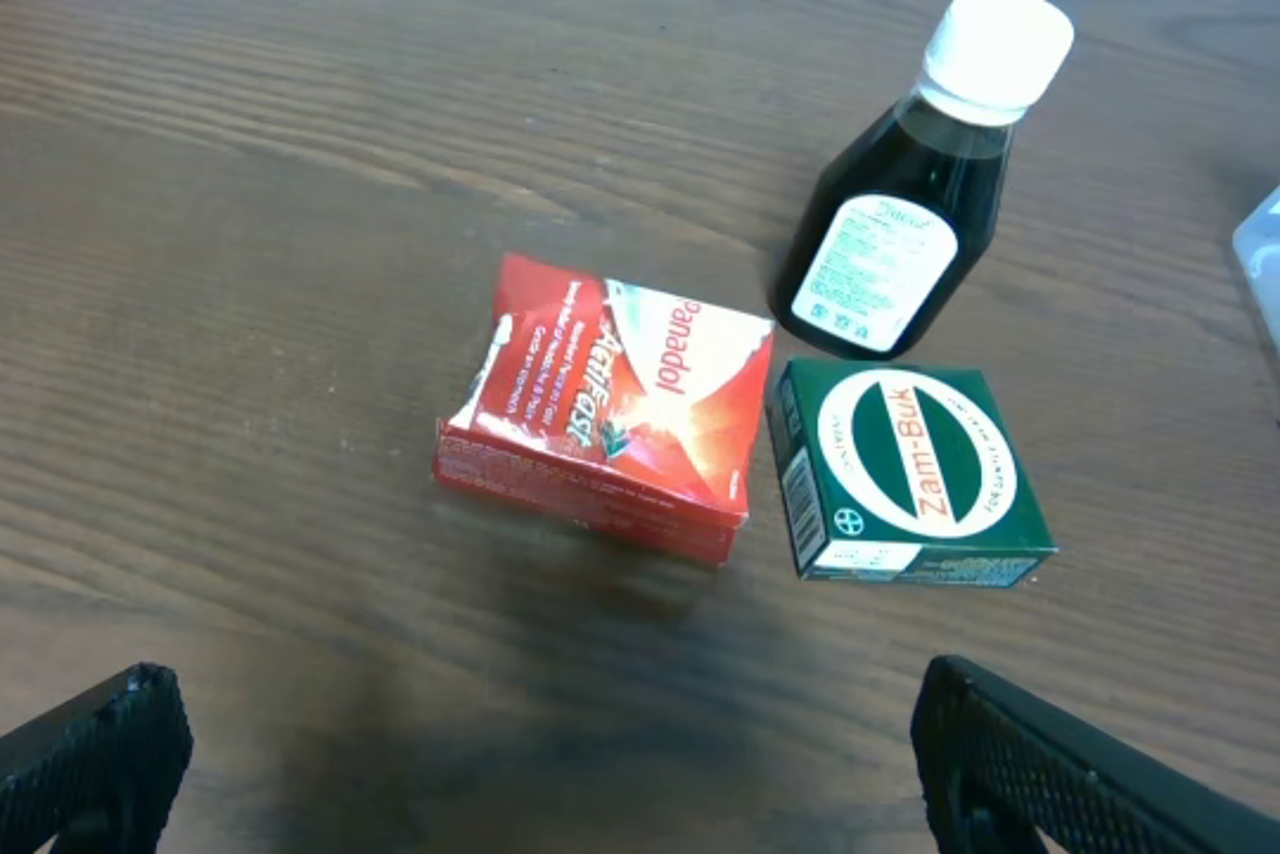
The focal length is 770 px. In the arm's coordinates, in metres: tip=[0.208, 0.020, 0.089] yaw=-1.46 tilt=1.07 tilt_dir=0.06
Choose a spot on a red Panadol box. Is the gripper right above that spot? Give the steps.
Red Panadol box: at (603, 428)
Where the gripper would land: (487, 826)
Offset right in the picture ≈ 0.026 m
Offset up in the picture ≈ 0.092 m
Picture right, in the arm's axes = (cos(yaw), sin(yaw)) = (cos(-1.46), sin(-1.46)) = (0.111, -0.994)
Picture up, in the arm's axes = (-sin(yaw), cos(yaw)) = (0.994, 0.111)
Move = offset right × picture right + offset up × picture up = 0.026 × (0.111, -0.994) + 0.092 × (0.994, 0.111) = (0.094, -0.016) m
Goal = tip + move = (0.208, 0.020) + (0.094, -0.016) = (0.302, 0.004) m
Length of the move = √(0.094² + (-0.016)²) = 0.095 m
Lined up (within 0.02 m)? 0.095 ≥ 0.02, so no
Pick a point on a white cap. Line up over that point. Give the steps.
White cap: at (1003, 39)
Where the gripper would land: (487, 826)
Offset right in the picture ≈ 0.115 m
Offset up in the picture ≈ 0.158 m
Picture right, in the arm's axes = (cos(yaw), sin(yaw)) = (cos(-1.46), sin(-1.46)) = (0.111, -0.994)
Picture up, in the arm's axes = (-sin(yaw), cos(yaw)) = (0.994, 0.111)
Move = offset right × picture right + offset up × picture up = 0.115 × (0.111, -0.994) + 0.158 × (0.994, 0.111) = (0.170, -0.097) m
Goal = tip + move = (0.208, 0.020) + (0.170, -0.097) = (0.378, -0.077) m
Length of the move = √(0.170² + (-0.097)²) = 0.196 m
Lined up already (within 0.02 m)? 0.196 ≥ 0.02, so no
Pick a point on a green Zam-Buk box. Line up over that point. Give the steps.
Green Zam-Buk box: at (913, 511)
Where the gripper would land: (487, 826)
Offset right in the picture ≈ 0.111 m
Offset up in the picture ≈ 0.074 m
Picture right, in the arm's axes = (cos(yaw), sin(yaw)) = (cos(-1.46), sin(-1.46)) = (0.111, -0.994)
Picture up, in the arm's axes = (-sin(yaw), cos(yaw)) = (0.994, 0.111)
Move = offset right × picture right + offset up × picture up = 0.111 × (0.111, -0.994) + 0.074 × (0.994, 0.111) = (0.086, -0.102) m
Goal = tip + move = (0.208, 0.020) + (0.086, -0.102) = (0.294, -0.082) m
Length of the move = √(0.086² + (-0.102)²) = 0.133 m
Lined up already (within 0.02 m)? 0.133 ≥ 0.02, so no
